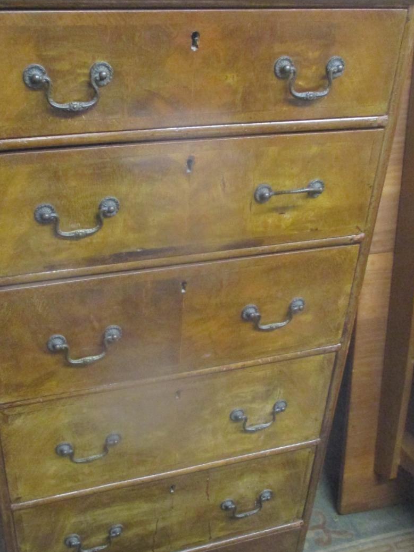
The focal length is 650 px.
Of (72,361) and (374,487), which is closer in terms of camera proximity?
(72,361)

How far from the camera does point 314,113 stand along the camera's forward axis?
910 millimetres

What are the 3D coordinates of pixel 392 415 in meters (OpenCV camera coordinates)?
(0.47, 0.35, 1.65)

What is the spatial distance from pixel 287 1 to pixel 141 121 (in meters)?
0.23

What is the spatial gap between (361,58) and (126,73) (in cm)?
32

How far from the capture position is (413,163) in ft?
4.86

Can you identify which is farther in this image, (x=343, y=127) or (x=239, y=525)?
(x=239, y=525)

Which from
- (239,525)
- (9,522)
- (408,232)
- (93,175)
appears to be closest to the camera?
(93,175)

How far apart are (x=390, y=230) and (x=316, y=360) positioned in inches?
21.6

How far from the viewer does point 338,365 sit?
1.14 m

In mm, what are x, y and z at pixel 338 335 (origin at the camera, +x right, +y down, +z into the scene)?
(222, 102, 1113)

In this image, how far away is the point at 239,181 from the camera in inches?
36.0

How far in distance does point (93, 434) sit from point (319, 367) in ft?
1.32

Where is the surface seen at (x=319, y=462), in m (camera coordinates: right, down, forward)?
(0.22, 0.36, 1.24)

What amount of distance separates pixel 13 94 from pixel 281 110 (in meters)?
0.35

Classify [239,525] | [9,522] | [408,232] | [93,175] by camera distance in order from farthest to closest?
1. [408,232]
2. [239,525]
3. [9,522]
4. [93,175]

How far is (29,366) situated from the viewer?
36.3 inches

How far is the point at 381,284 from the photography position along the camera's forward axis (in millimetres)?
1584

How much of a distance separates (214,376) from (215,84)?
46 centimetres

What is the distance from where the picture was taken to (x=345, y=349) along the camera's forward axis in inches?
44.8

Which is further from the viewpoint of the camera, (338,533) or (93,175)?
(338,533)

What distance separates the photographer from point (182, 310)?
38.5 inches

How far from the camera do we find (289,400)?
1.14 meters
